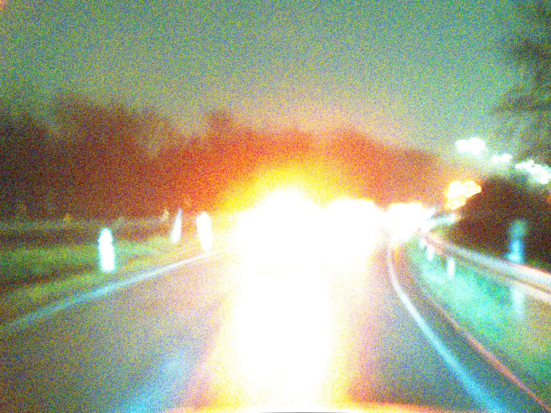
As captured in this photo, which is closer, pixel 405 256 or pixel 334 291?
pixel 334 291

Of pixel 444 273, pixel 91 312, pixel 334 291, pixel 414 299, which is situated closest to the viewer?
pixel 91 312

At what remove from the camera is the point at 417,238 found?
21.3 meters

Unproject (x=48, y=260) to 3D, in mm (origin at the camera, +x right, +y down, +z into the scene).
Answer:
(-6153, 1405, 15422)

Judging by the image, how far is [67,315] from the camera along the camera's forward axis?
7.71 metres

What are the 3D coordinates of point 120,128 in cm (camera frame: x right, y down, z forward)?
(-1701, -816, 6194)

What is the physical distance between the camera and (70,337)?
6.39 metres

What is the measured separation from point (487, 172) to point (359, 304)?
40.4ft

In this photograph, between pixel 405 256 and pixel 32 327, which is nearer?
pixel 32 327

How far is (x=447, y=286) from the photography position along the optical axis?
31.2 feet

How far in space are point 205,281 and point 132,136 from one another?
52.0 meters

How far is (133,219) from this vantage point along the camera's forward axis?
3094 cm

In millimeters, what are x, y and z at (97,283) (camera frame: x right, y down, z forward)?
(-3302, 1376, 10535)

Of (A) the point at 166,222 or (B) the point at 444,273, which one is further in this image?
(A) the point at 166,222

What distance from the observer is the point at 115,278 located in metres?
11.4

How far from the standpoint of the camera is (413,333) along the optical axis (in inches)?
257

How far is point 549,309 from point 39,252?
13.9 meters

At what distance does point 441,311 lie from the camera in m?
7.70

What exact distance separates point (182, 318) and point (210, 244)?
1208cm

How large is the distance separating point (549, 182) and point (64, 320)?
405 inches

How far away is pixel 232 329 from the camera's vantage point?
6.69 m

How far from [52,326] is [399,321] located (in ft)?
14.4

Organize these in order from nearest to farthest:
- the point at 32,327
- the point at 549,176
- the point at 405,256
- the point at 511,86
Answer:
the point at 32,327 → the point at 549,176 → the point at 405,256 → the point at 511,86
